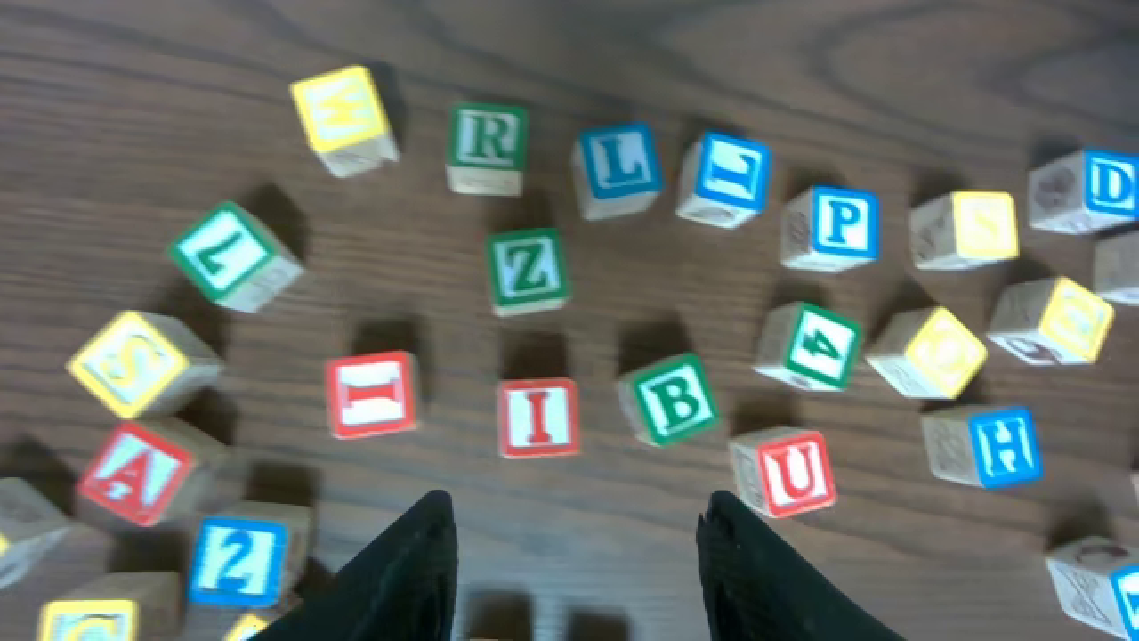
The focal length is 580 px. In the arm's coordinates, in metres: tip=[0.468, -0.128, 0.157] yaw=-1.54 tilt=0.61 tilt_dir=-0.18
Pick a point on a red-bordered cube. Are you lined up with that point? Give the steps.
Red-bordered cube: at (540, 435)
Spot straight below the gripper: (522, 455)
Gap right in the image ≈ 0.007 m
Gap up in the image ≈ 0.008 m
Image right, in the arm's axes = (cos(yaw), sin(yaw)) = (cos(-1.54), sin(-1.54)) = (0.031, -1.000)
Image up, in the arm's axes = (-sin(yaw), cos(yaw)) = (1.000, 0.031)
Move = gap right × image right + gap up × image up = 0.007 × (0.031, -1.000) + 0.008 × (1.000, 0.031) = (0.008, -0.007) m
Goal = tip + move = (0.468, -0.128) + (0.008, -0.007) = (0.476, -0.135) m
Distance to move = √(0.008² + (-0.007)²) = 0.011 m
Lined up (within 0.02 m)? 0.011 < 0.02, so yes
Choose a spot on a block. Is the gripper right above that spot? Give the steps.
Block: at (145, 365)
Spot straight below the gripper: (522, 455)
Gap right in the image ≈ -0.140 m
Gap up in the image ≈ 0.032 m
Image right, in the arm's axes = (cos(yaw), sin(yaw)) = (cos(-1.54), sin(-1.54)) = (0.031, -1.000)
Image up, in the arm's axes = (-sin(yaw), cos(yaw)) = (1.000, 0.031)
Move = gap right × image right + gap up × image up = -0.140 × (0.031, -1.000) + 0.032 × (1.000, 0.031) = (0.028, 0.141) m
Goal = tip + move = (0.468, -0.128) + (0.028, 0.141) = (0.496, 0.013) m
Distance to move = √(0.028² + 0.141²) = 0.144 m
Lined up (within 0.02 m)? 0.144 ≥ 0.02, so no
